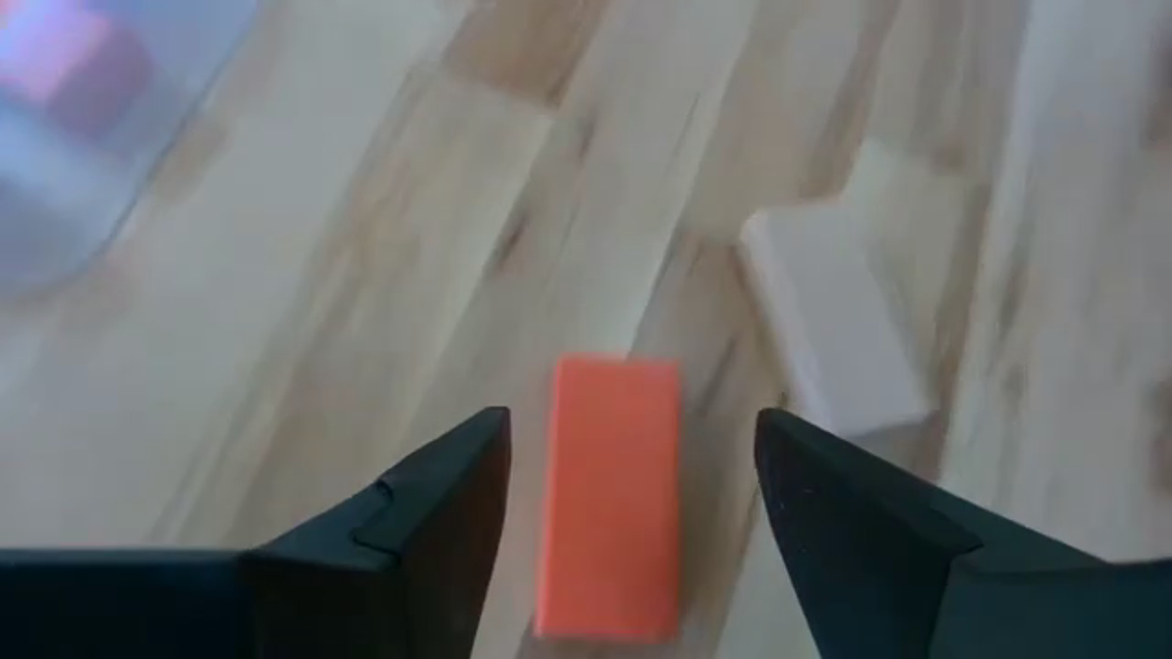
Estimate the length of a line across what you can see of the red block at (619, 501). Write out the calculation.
Physical span ≈ 3.0 cm
Opposite edges: (544, 496), (677, 506)
Span in pixels = √((677 − 544)² + (506 − 496)²) = 133 px
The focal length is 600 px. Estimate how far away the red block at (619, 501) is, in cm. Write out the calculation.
Distance = focal length × physical span ÷ span in pixels = 600 × 3.0 ÷ 133 = 13.5 cm
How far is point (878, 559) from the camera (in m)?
0.07
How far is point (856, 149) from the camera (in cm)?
17.7
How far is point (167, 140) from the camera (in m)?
0.16
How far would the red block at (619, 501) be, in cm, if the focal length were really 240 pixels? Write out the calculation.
Distance = focal length × physical span ÷ span in pixels = 240 × 3.0 ÷ 133 = 5.4 cm
